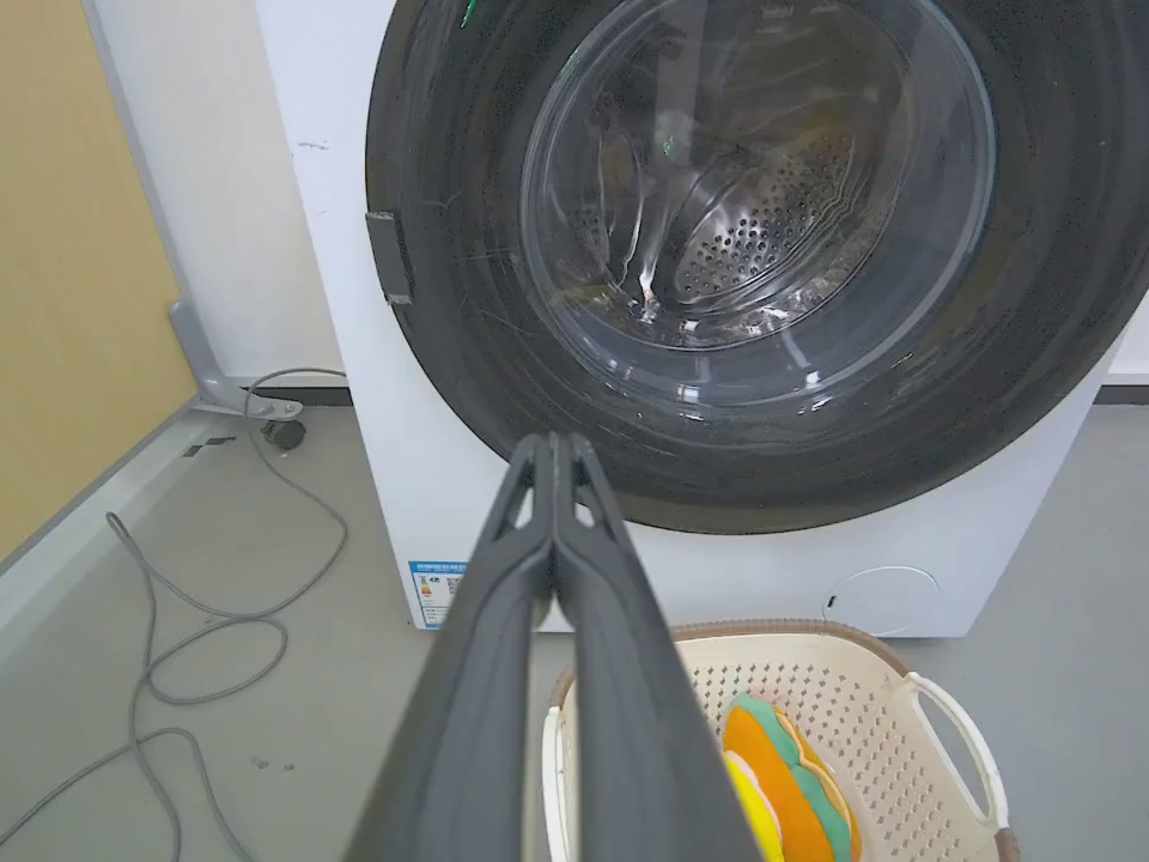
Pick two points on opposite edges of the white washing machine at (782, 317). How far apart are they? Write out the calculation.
True span ≈ 54.9 cm
Endpoints: (333, 317), (1128, 317)
Span in the image = 1128 - 333 = 795 px
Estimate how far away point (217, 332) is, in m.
1.088
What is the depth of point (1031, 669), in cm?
62.2
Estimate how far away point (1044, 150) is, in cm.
33.5
